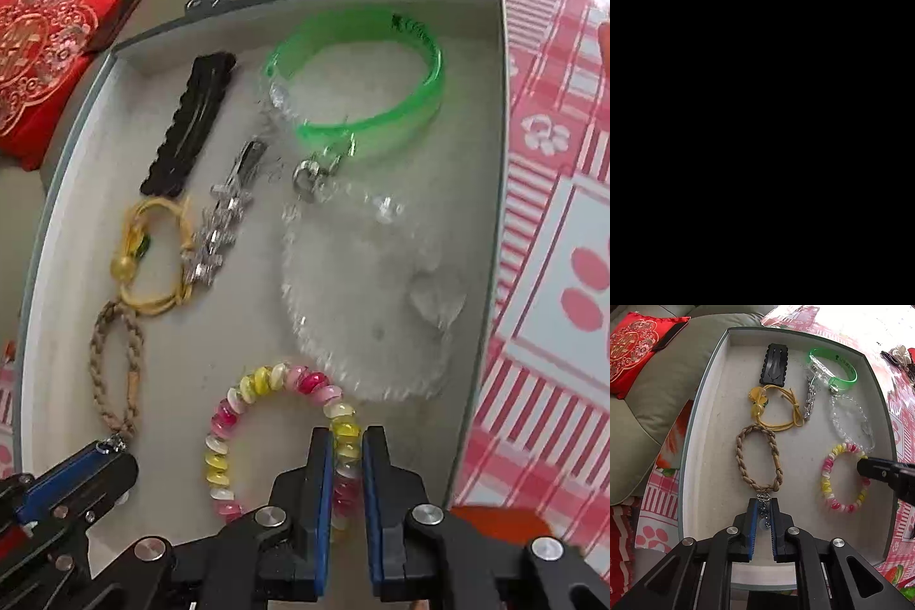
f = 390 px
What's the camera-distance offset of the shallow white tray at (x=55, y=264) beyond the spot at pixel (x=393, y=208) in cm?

5.3

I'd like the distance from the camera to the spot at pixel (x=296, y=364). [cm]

13.6

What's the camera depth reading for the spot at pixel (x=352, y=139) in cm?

13.3

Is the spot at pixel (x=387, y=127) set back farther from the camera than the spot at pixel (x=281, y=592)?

yes

